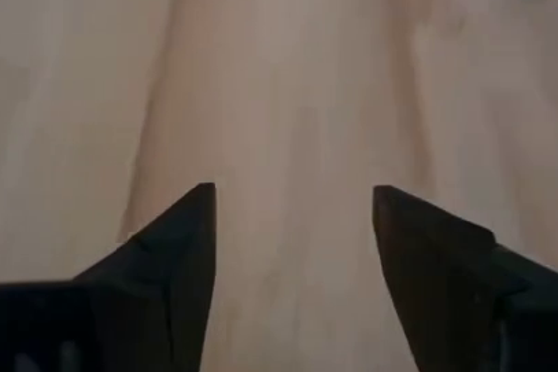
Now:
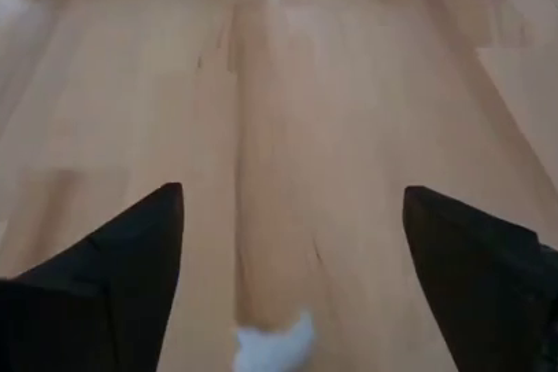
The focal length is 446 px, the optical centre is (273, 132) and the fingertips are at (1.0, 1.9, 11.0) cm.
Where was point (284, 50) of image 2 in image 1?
out of view
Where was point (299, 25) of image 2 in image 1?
out of view
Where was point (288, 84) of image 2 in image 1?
[226, 15]
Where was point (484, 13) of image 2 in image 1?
out of view
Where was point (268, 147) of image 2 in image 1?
[187, 84]
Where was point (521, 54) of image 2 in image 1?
[452, 40]
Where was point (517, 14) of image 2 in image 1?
out of view
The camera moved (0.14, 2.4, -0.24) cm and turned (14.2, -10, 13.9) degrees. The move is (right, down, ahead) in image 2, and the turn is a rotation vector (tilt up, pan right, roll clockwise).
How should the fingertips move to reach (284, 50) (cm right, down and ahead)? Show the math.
In image 1: out of view, so can't triangulate
Depth ~ 25.9 cm
Right of the camera = (x - centre x) * depth / focal length = (284 - 273) * 25.9 / 446 = 0.6 cm
Down from the camera = (y - centre y) * depth / focal length = (50 - 132) * 25.9 / 446 = -4.8 cm
From the fingertips = (right, down, depth) - fingertips = (0.6, -4.8, 25.9) - (1.0, 1.9, 11.0) = (-0.4, -6.7, 14.9) cm
Between the fingers? no
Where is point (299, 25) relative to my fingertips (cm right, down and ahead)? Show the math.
In image 1: out of view, so can't triangulate
Depth ~ 27.5 cm
Right of the camera = (x - centre x) * depth / focal length = (299 - 273) * 27.5 / 446 = 1.6 cm
Down from the camera = (y - centre y) * depth / focal length = (25 - 132) * 27.5 / 446 = -6.6 cm
From the fingertips = (right, down, depth) - fingertips = (1.6, -6.6, 27.5) - (1.0, 1.9, 11.0) = (0.6, -8.5, 16.5) cm
Between the fingers? no
